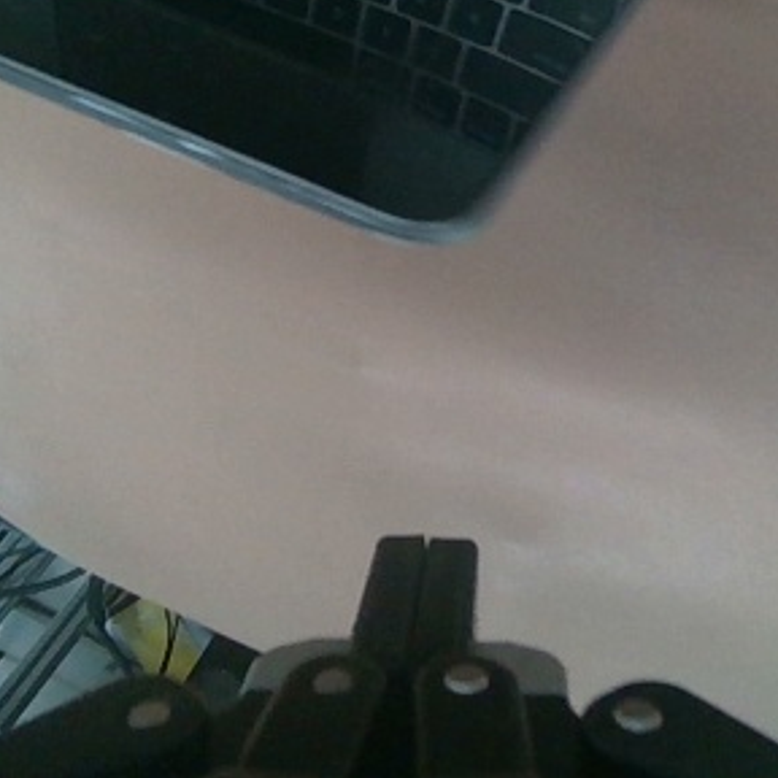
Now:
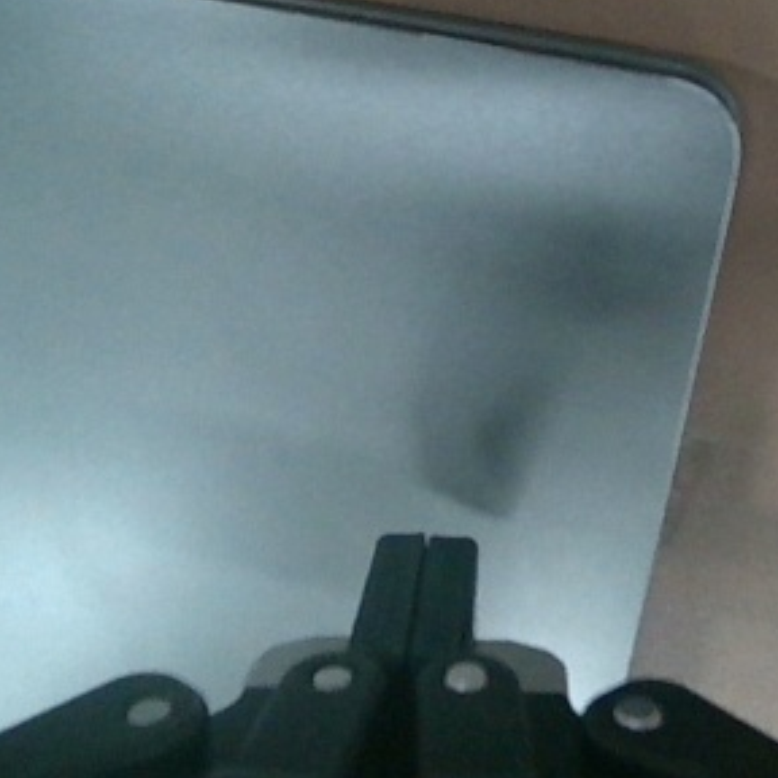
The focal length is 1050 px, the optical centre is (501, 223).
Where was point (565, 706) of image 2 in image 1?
on the gripper
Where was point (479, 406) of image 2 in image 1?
out of view
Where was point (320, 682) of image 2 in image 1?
on the gripper
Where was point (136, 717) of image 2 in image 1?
on the gripper
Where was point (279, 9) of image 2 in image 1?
out of view
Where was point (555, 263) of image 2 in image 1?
out of view
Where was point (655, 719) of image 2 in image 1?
on the gripper
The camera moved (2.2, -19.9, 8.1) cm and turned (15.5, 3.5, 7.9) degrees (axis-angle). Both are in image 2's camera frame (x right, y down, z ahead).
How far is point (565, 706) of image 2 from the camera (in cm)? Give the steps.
Same point in image 1: it moves with the camera, so can't triangulate
Estimated depth ≈ 12.0 cm
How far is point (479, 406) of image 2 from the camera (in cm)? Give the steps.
Same point in image 1: out of view, so can't triangulate
Estimated depth ≈ 16.2 cm
